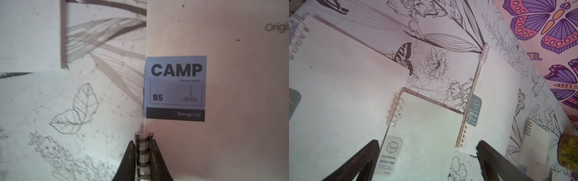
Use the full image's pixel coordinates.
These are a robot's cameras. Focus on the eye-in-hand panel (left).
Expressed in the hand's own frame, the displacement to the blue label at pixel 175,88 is 1.2 inches right, 1.8 inches up and 0.9 inches forward.
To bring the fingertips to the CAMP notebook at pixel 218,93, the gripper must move 2.7 inches right, 1.7 inches up and 0.7 inches forward.
